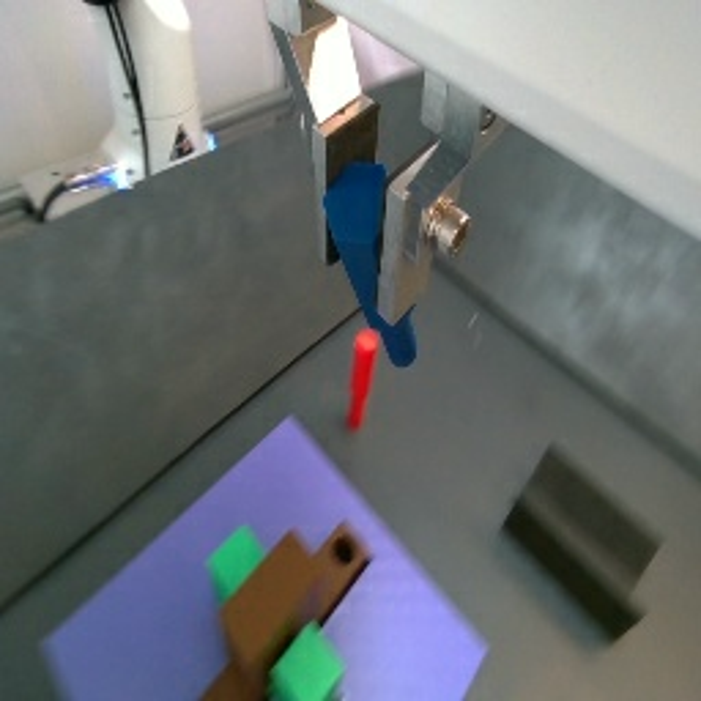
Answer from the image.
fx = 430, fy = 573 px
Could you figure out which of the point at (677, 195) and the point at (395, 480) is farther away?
point at (395, 480)
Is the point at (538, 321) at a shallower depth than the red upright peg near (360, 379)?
no
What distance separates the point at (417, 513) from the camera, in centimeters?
44.4
